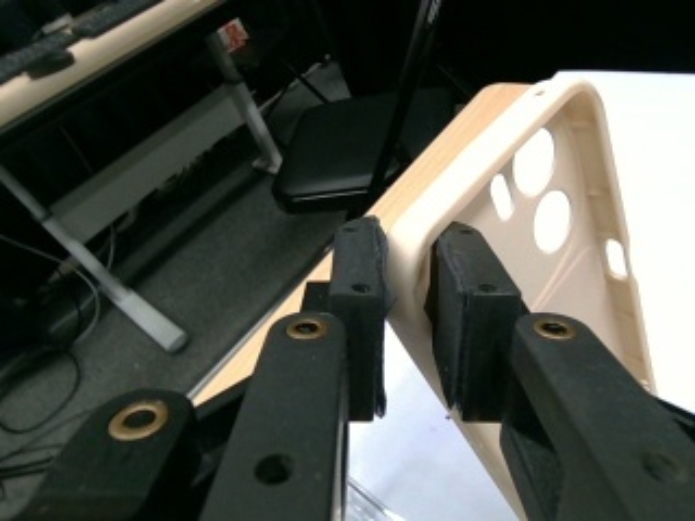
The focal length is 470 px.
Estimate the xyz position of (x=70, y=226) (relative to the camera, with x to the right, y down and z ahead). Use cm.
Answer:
(-80.8, -9.8, 142.2)

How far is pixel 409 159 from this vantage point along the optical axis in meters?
0.830

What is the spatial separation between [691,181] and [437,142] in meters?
0.280

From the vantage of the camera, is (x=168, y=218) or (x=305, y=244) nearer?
(x=305, y=244)

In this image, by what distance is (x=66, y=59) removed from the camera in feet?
3.222

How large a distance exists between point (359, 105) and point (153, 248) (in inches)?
41.11

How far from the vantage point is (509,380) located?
7.7cm

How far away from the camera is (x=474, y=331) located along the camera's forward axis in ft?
0.261

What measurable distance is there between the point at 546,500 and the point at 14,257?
1.840m

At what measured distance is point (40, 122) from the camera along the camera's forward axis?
80.8 centimetres

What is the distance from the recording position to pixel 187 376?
1294mm

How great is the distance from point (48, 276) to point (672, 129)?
5.965 ft

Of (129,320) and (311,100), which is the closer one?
(129,320)

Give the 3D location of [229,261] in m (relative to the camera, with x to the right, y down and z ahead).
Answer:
(-0.389, 0.004, 1.584)

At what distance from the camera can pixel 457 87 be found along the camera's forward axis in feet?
4.625

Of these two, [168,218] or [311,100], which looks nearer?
[168,218]

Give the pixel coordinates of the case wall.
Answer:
[570,311]

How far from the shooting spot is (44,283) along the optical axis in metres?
1.668
